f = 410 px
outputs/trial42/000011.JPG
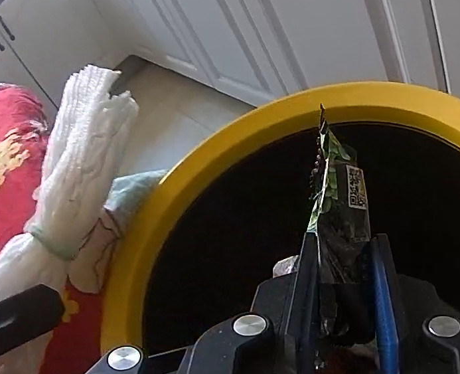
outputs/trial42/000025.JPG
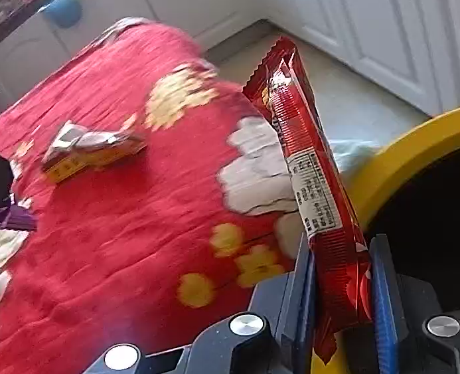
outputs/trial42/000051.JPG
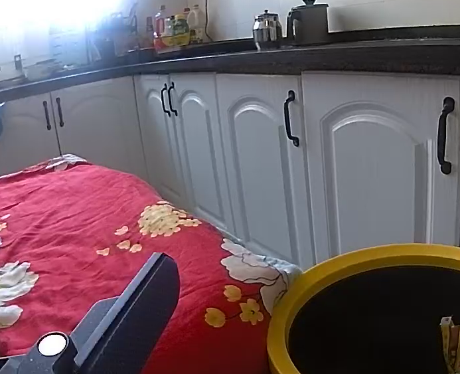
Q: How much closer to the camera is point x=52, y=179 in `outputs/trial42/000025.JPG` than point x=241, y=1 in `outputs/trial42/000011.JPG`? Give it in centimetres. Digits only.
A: 33.2
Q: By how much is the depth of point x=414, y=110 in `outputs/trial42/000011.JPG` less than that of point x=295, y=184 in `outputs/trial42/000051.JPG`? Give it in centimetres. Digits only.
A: 75.5
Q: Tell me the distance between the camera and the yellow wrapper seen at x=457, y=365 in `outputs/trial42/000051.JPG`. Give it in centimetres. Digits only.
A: 39.9
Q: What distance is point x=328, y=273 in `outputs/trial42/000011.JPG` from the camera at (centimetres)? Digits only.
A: 10.8
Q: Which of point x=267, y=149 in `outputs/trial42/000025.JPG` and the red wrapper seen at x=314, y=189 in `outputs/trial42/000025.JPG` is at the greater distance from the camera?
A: point x=267, y=149 in `outputs/trial42/000025.JPG`
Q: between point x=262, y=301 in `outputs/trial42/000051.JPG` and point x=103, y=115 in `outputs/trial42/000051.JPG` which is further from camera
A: point x=103, y=115 in `outputs/trial42/000051.JPG`
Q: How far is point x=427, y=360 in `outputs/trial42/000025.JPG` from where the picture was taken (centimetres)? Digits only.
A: 6.9
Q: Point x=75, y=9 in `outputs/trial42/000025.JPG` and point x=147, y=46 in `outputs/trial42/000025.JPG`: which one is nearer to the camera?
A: point x=147, y=46 in `outputs/trial42/000025.JPG`
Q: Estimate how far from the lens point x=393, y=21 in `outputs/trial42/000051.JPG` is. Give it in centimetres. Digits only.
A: 120.3
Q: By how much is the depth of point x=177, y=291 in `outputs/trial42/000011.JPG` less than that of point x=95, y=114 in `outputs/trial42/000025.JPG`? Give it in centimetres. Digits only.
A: 13.7
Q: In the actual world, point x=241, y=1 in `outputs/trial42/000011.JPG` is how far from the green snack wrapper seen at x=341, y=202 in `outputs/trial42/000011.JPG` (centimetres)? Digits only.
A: 67.2
